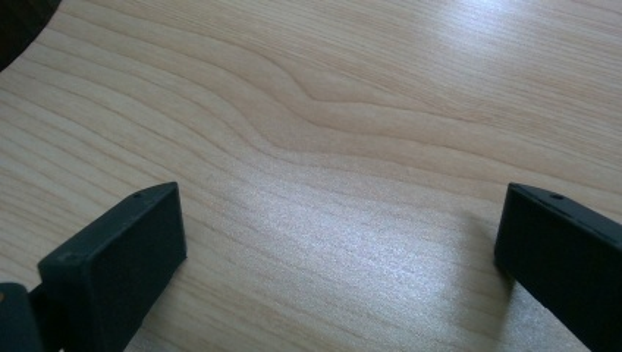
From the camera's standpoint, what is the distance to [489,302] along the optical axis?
0.090 metres

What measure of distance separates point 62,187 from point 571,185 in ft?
0.561

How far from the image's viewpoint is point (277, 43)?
0.135 m

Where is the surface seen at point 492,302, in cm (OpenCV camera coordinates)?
(5.2, 3.6, 9.0)

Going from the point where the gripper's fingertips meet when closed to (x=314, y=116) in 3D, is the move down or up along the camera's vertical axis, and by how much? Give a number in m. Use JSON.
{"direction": "up", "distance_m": 0.028}

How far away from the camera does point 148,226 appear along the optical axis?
2.69 inches

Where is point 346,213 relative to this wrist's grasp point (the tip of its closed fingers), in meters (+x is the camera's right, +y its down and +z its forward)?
(0.003, 0.006, -0.010)

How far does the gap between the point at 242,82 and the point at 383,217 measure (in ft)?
0.245

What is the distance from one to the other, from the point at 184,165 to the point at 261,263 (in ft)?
0.145

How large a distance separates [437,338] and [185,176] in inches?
3.60

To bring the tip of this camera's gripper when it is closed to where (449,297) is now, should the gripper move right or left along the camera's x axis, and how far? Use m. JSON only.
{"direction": "right", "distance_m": 0.031}

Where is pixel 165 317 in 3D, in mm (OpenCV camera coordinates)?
(-41, 40, 89)

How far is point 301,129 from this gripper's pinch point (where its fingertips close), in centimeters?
2.6

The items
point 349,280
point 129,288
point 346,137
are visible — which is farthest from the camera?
point 346,137

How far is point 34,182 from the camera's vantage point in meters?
0.107

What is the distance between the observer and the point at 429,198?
10.4 centimetres

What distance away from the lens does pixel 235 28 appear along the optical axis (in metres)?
0.139

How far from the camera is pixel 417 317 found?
89 millimetres

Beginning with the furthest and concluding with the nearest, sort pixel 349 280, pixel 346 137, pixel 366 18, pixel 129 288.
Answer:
pixel 366 18 → pixel 346 137 → pixel 349 280 → pixel 129 288

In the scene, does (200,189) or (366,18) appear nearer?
(200,189)

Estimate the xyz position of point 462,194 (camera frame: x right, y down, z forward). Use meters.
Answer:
(0.050, 0.006, 0.105)

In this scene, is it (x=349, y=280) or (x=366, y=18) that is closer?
(x=349, y=280)

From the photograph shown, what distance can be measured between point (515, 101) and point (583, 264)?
3.08 inches

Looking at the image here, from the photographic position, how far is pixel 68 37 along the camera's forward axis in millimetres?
138

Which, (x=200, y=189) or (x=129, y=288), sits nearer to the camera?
(x=129, y=288)

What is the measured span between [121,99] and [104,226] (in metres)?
0.080

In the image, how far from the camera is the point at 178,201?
8.1cm
